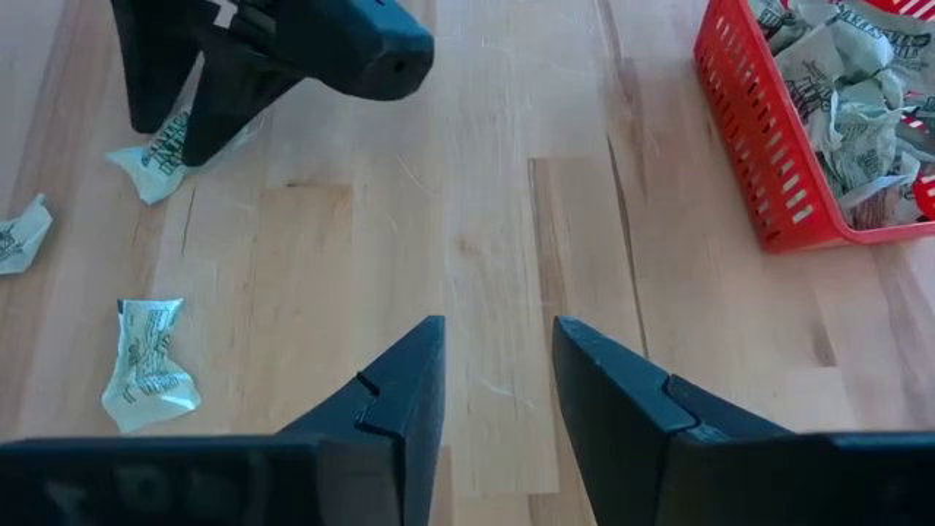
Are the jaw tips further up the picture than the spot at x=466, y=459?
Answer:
Yes.
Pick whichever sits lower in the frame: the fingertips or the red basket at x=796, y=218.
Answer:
The fingertips are lower in the frame.
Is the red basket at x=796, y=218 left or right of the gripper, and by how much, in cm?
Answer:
Roughly 13 centimetres right for the red basket at x=796, y=218.
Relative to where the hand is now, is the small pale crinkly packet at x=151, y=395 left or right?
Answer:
Left, no doubt.
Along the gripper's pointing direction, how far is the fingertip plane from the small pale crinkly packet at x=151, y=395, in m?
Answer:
Close to 0.06 metres.
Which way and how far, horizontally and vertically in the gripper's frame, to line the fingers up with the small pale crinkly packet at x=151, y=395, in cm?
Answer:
The alignment correction needed for the small pale crinkly packet at x=151, y=395 in the gripper frame is 14 centimetres left and 6 centimetres down.
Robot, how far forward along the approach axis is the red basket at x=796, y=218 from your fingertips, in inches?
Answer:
Roughly 4 inches.
